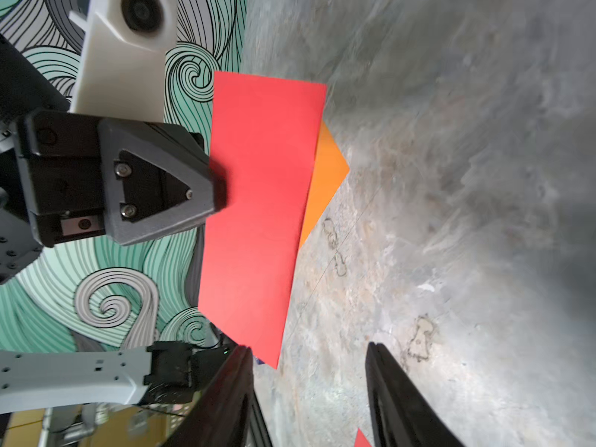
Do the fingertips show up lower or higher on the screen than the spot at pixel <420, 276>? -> lower
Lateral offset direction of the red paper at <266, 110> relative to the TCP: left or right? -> left
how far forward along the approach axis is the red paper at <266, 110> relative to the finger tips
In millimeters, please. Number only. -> 45
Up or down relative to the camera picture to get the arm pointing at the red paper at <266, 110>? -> up
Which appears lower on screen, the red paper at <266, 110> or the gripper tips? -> the gripper tips
